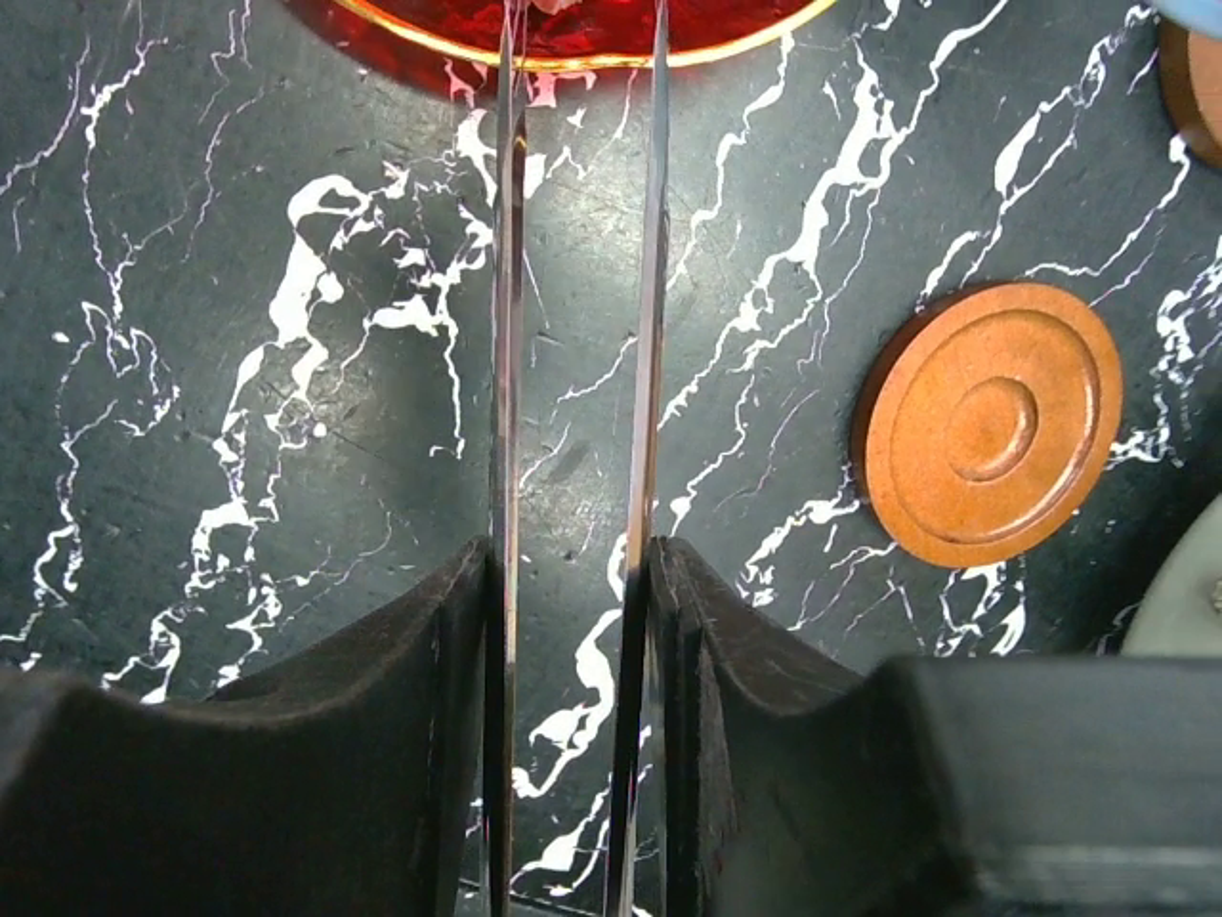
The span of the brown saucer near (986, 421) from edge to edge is 10.9cm.
